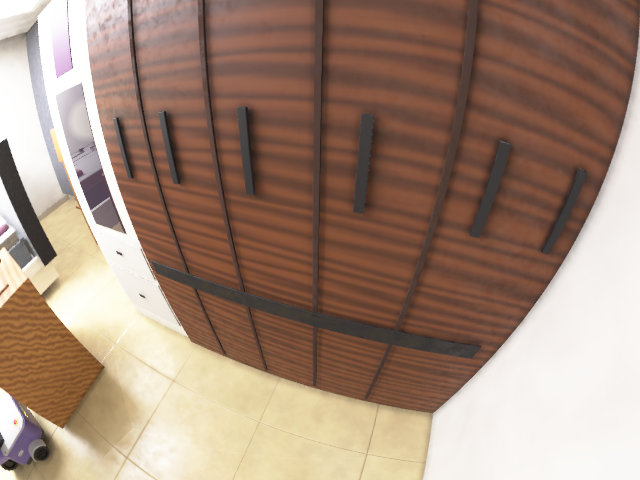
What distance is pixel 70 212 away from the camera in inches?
106.43

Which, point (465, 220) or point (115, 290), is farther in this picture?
point (115, 290)

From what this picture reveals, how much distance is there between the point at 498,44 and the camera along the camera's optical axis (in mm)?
324

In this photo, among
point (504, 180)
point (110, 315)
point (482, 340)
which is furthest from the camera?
point (110, 315)

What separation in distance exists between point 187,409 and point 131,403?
14.32 inches

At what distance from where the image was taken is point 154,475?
826 millimetres

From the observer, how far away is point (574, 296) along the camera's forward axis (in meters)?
0.434

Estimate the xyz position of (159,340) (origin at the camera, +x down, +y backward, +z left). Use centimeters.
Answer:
(63.6, -147.4, 101.6)

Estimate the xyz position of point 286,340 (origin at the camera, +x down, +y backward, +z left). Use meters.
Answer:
(0.410, -1.074, 0.137)

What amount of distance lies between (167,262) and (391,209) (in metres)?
0.912

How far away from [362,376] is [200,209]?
3.025ft

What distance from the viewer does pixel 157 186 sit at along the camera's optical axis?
0.768 metres

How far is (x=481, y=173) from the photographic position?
477 millimetres

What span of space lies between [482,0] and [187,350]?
1.907 meters

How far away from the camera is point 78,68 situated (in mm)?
595

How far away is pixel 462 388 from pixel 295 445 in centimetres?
80.6

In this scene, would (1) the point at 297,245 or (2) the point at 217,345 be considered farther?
(2) the point at 217,345

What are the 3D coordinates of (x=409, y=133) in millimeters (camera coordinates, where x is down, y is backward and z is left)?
(-202, -482, -170)

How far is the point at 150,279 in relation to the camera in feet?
4.033

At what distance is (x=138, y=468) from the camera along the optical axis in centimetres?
83.1

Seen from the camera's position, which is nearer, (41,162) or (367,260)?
(367,260)

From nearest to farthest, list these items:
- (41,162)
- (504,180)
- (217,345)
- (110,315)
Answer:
(504,180)
(217,345)
(110,315)
(41,162)

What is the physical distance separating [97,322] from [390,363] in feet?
6.462
